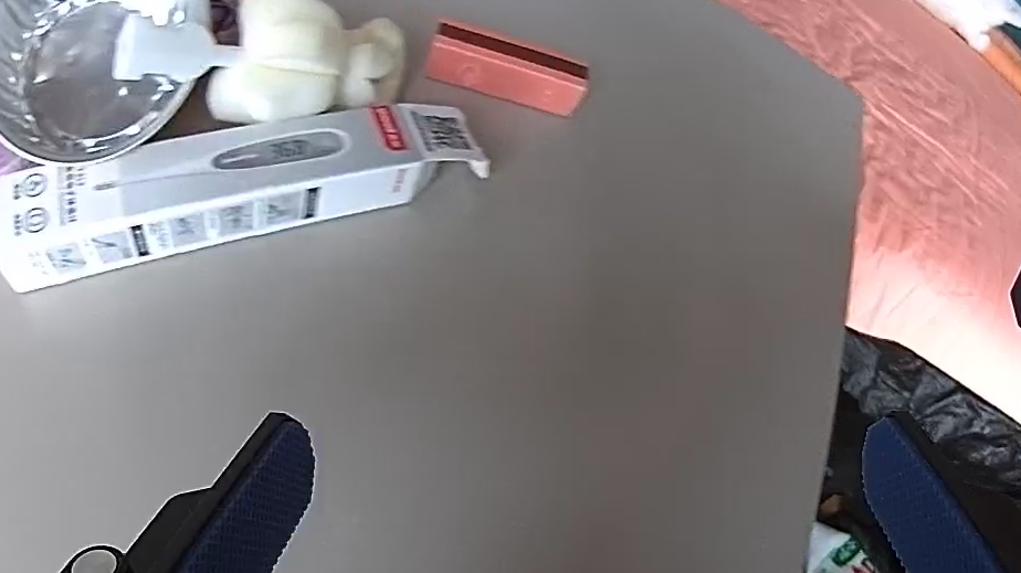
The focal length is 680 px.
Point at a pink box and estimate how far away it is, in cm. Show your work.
Location: (507, 83)
Opposite edges: (430, 46), (586, 94)
Size in the image = √((586 - 430)² + (94 - 46)²) = 163 px
Real size ≈ 6.6 cm
Distance = focal length × real size / size in the image = 680 × 6.6 / 163 = 27.5 cm
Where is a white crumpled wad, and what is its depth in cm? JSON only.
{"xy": [303, 53], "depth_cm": 18.5}
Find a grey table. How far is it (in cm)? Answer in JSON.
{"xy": [480, 230], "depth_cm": 23.9}
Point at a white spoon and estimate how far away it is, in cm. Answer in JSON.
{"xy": [153, 49], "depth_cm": 14.9}
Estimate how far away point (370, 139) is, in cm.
20.6
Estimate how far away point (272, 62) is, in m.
0.182
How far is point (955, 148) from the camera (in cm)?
107.9
